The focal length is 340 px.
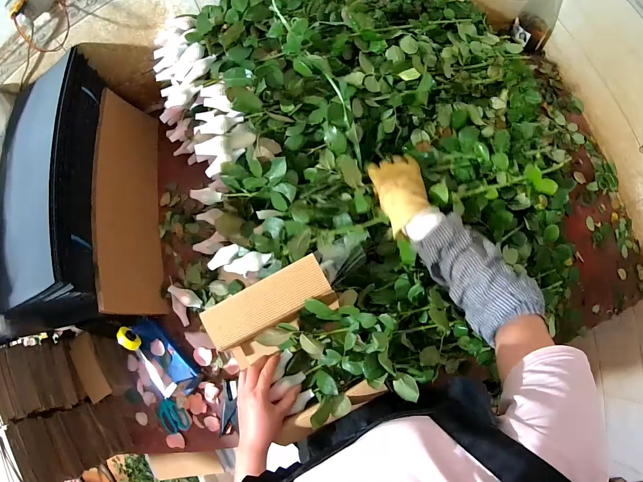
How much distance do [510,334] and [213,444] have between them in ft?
2.31

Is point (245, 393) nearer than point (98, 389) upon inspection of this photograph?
Yes

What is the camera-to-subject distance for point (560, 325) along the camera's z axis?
2.050 ft

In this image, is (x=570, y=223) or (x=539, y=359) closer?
(x=539, y=359)

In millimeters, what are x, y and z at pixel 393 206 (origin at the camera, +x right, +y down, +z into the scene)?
(116, -56, 528)

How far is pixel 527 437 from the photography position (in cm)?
17.7

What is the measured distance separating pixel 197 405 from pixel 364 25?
2.949 ft

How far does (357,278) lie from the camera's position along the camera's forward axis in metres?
0.59

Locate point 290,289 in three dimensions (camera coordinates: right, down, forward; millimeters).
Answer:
(-48, 74, 509)

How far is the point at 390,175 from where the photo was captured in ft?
1.83

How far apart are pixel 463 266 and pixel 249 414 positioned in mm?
389

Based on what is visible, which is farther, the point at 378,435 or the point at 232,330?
the point at 232,330

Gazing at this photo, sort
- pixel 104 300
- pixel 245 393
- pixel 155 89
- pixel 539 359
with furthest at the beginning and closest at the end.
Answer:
1. pixel 155 89
2. pixel 104 300
3. pixel 245 393
4. pixel 539 359

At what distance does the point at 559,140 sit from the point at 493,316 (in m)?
0.67

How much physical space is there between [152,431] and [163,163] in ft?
2.28

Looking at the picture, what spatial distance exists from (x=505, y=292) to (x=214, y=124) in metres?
0.56

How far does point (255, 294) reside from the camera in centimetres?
50.7

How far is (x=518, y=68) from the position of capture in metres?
0.64

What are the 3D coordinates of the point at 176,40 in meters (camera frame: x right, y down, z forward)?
(-0.320, -0.432, 0.579)

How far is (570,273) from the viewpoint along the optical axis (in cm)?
64.6

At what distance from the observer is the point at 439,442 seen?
233 mm

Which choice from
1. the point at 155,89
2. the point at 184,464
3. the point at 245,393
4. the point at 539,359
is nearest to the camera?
the point at 539,359

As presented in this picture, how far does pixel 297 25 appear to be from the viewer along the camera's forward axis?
569 mm
